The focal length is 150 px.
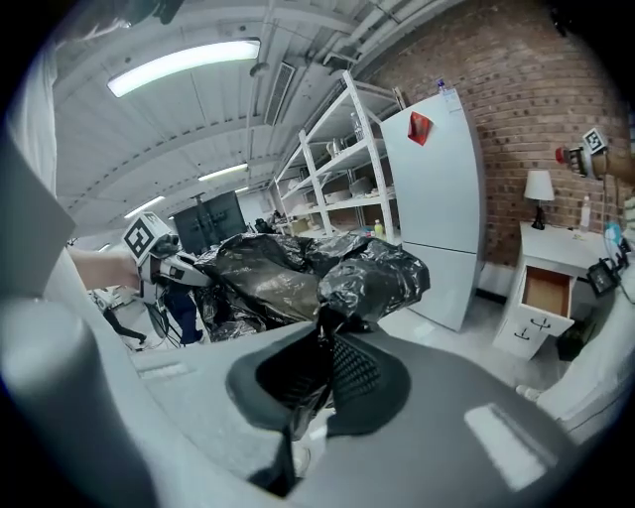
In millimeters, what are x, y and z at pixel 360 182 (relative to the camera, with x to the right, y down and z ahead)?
(470, -814, 1670)

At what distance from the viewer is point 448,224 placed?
69.6 cm

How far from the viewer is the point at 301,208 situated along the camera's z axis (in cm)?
271.6

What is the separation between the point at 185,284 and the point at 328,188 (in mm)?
2649

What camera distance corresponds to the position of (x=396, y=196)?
0.94 metres

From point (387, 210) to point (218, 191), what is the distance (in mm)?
5847

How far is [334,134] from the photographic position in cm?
152.6

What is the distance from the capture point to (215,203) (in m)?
2.02

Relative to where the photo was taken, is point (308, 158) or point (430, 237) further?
point (308, 158)

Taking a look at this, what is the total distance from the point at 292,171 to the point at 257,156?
75.86 inches

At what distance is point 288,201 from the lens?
12.939ft

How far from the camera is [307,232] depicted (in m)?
2.83

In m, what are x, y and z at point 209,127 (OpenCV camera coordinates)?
(-1.771, -1.954, 1.649)

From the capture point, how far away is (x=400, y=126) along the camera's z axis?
0.68 meters

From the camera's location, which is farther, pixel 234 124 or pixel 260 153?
pixel 260 153

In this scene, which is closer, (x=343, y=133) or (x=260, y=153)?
(x=343, y=133)

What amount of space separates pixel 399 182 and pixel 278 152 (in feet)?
13.66

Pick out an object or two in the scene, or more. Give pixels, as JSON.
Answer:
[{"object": "bag", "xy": [298, 273]}]
